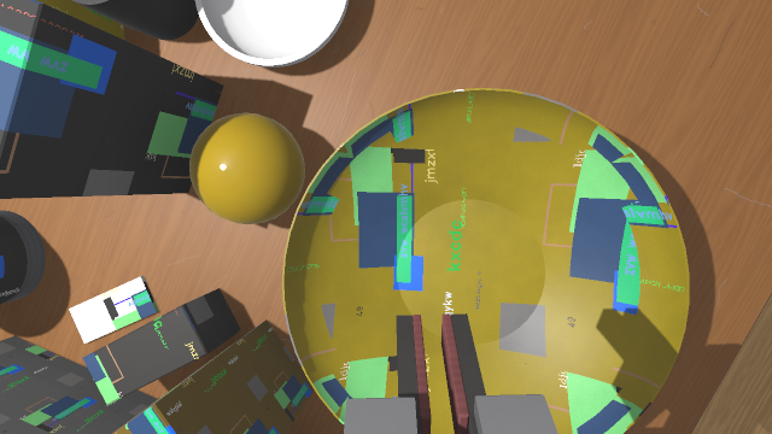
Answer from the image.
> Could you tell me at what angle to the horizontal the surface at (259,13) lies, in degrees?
0
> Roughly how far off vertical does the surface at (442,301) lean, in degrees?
90
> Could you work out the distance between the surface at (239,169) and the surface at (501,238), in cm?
16.3
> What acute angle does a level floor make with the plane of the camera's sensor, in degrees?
8
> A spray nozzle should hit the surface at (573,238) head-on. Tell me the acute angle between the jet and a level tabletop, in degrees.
58
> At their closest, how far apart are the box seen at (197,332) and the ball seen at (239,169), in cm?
5.6
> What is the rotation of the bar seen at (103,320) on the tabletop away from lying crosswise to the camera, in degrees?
24
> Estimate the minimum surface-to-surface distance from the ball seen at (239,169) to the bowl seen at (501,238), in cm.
1.4
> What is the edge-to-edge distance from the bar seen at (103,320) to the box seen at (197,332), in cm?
0.6
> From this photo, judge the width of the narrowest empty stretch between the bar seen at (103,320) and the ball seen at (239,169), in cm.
9.1
